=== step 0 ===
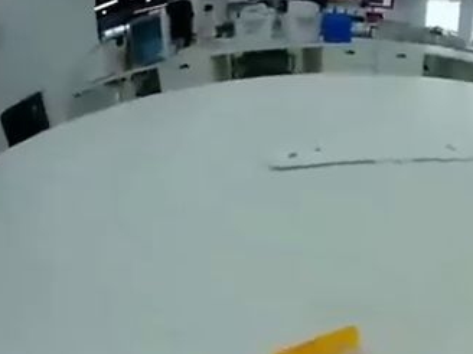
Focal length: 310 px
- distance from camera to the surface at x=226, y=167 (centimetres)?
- 38.6 centimetres.
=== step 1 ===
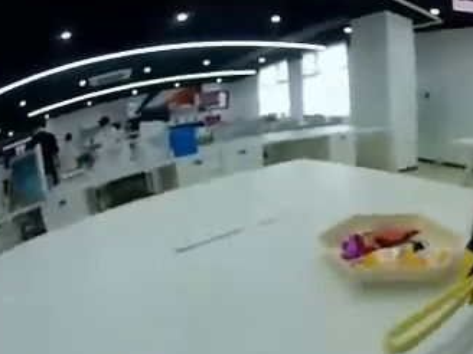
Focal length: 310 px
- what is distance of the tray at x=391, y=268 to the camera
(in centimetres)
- 32.1 centimetres.
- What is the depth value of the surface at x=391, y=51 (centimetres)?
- 382.4 centimetres.
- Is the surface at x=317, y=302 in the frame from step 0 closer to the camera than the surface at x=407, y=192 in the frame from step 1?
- Yes.
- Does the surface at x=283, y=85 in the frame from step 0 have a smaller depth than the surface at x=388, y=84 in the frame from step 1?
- Yes.
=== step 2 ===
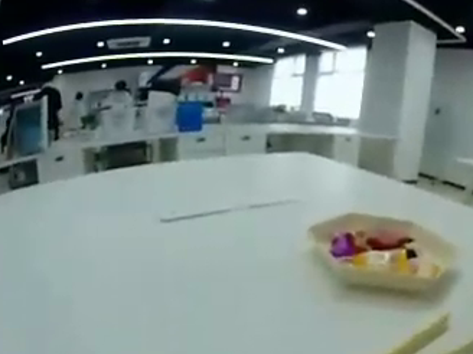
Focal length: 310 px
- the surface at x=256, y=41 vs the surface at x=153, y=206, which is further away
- The surface at x=256, y=41.
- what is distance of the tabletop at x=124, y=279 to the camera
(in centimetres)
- 36.2 centimetres.
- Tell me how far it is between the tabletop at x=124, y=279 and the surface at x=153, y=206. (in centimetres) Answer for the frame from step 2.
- 28.9 centimetres.
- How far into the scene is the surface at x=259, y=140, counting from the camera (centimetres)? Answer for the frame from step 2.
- 271.8 centimetres.
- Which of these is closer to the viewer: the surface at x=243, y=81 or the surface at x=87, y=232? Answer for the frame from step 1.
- The surface at x=87, y=232.
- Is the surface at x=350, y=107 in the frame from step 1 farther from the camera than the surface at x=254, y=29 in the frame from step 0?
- Yes.
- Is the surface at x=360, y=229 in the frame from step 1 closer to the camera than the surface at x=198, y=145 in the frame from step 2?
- Yes.
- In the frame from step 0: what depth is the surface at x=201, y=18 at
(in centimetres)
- 592.3 centimetres.
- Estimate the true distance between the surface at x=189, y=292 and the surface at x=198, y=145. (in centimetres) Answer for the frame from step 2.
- 222.1 centimetres.
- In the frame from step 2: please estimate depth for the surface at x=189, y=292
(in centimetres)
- 33.0 centimetres.
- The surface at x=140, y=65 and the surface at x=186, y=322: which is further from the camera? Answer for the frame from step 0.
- The surface at x=140, y=65.
